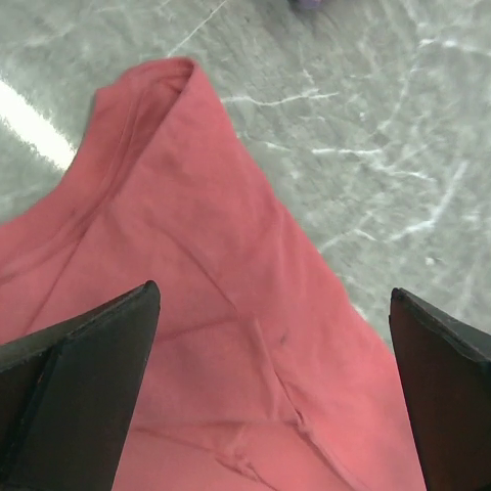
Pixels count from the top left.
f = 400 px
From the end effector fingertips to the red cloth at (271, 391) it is 17.7 cm.
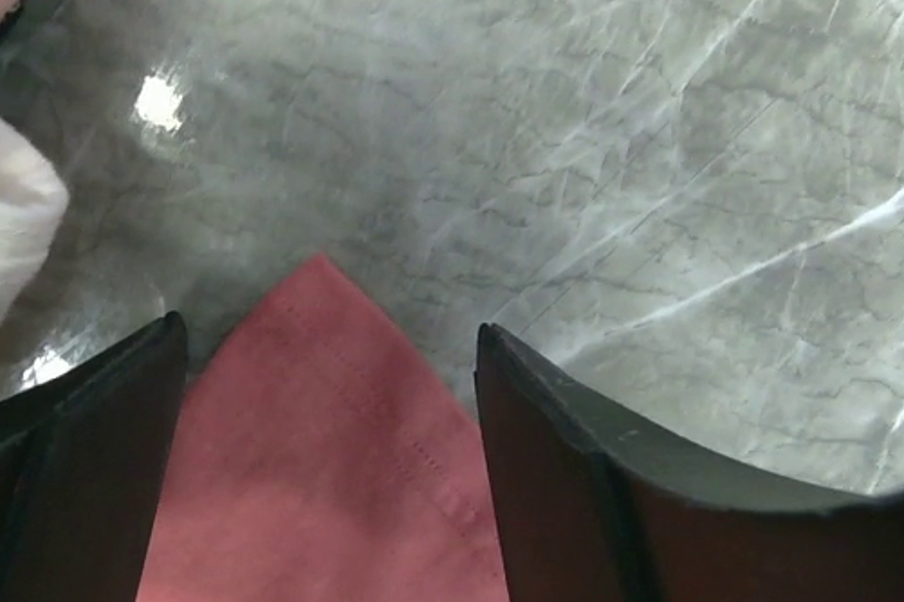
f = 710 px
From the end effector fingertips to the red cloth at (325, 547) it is 5.7 cm.
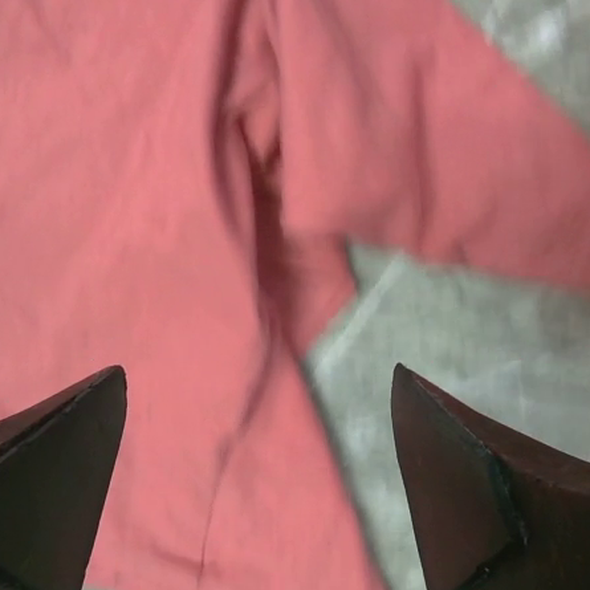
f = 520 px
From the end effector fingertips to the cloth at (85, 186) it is 22.4 cm.
